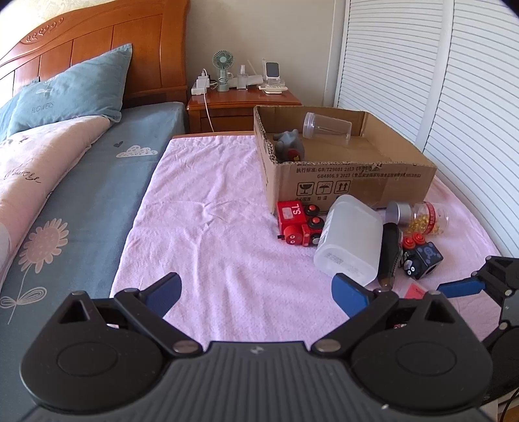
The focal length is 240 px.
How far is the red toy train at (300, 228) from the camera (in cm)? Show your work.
Real size ~ 5.1 cm
Opposite edges: (300, 201), (300, 244)
Size in the image = 244 - 201 = 43 px
Depth = focal length * real size / size in the image = 240 * 5.1 / 43 = 28.5 cm
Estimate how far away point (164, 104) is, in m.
0.954
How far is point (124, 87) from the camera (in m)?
0.914
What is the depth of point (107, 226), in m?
0.399
